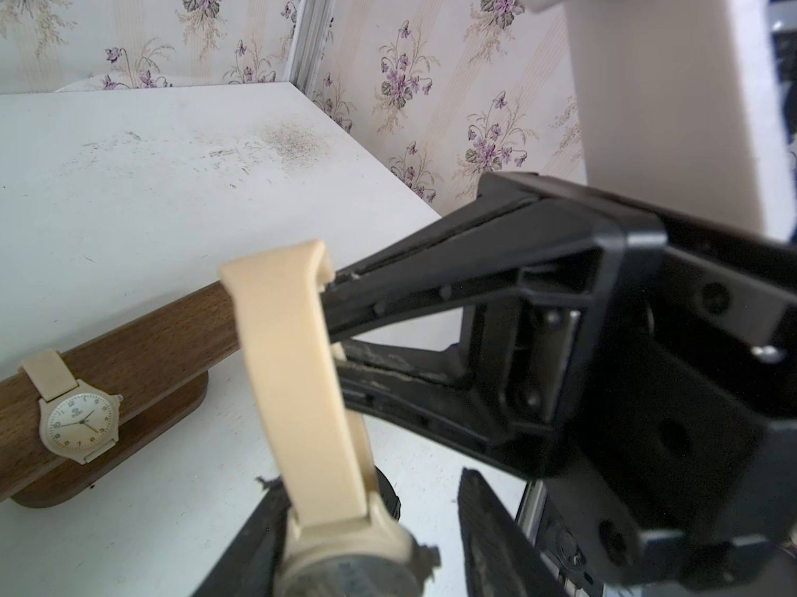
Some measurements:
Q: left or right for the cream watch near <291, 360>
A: left
